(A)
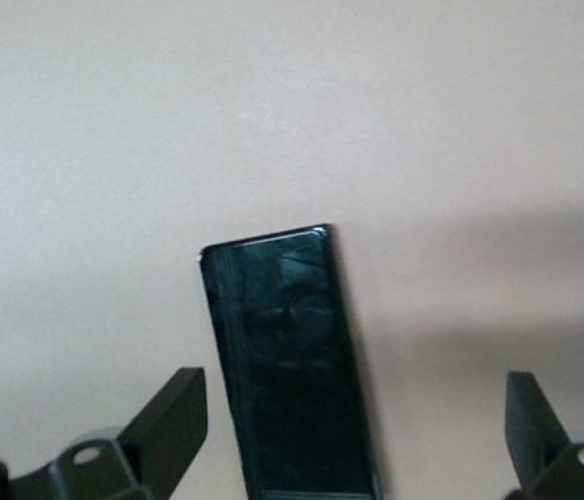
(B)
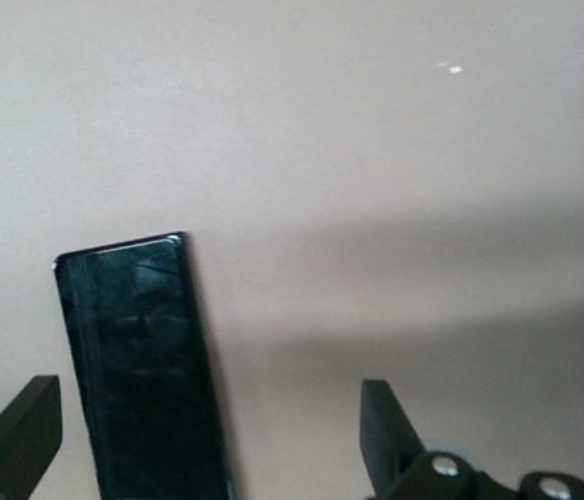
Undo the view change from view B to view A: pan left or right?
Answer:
right
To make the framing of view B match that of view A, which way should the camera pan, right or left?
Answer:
left
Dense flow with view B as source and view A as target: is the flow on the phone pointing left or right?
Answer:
right
